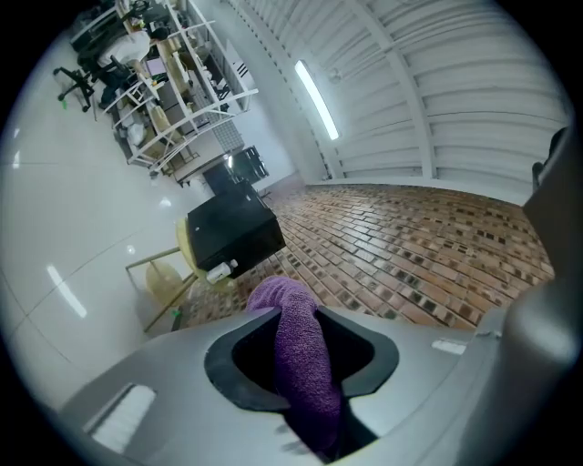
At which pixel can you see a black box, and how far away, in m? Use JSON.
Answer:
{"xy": [231, 231], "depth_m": 0.672}

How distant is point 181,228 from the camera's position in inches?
26.46

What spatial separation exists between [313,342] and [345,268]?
68.1cm

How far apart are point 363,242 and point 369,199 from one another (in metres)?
0.619

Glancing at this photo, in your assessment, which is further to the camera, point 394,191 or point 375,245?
point 394,191

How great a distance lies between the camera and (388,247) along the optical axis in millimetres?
671

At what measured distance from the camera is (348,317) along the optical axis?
0.078 metres

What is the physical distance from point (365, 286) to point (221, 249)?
70.7cm

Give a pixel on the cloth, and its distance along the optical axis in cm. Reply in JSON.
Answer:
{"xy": [300, 356], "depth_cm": 7.1}

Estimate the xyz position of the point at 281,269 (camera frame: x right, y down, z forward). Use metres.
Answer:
(-0.101, 0.249, 0.923)

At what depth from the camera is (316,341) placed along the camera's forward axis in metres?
0.079

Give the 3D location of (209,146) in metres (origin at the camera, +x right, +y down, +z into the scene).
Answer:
(-1.932, -1.984, 2.485)

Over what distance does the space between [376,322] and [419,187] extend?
149.2cm

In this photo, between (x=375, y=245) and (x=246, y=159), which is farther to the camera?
(x=246, y=159)

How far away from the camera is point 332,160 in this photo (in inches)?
92.10

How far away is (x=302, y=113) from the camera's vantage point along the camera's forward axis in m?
2.224

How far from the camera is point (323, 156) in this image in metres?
2.478

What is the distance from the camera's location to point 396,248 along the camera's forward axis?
63.3 centimetres

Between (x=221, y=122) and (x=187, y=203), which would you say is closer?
(x=221, y=122)
